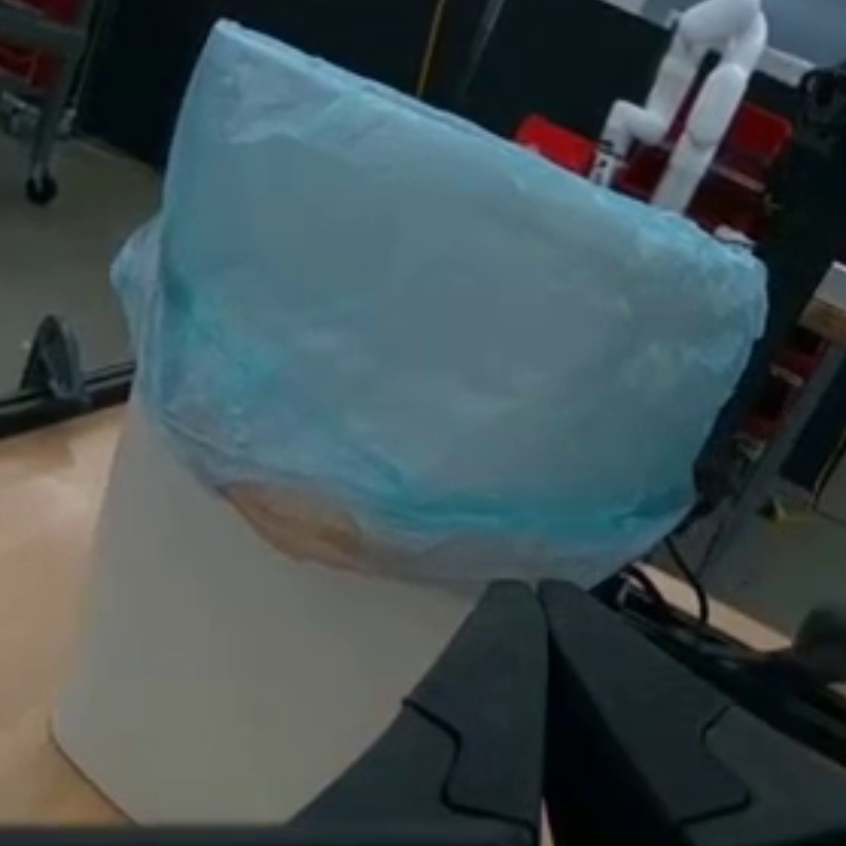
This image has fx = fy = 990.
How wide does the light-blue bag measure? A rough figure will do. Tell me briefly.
For the light-blue bag, the width is 5 inches.
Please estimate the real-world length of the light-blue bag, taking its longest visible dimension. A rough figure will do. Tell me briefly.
A ruler laid along the light-blue bag would read about 7 inches.
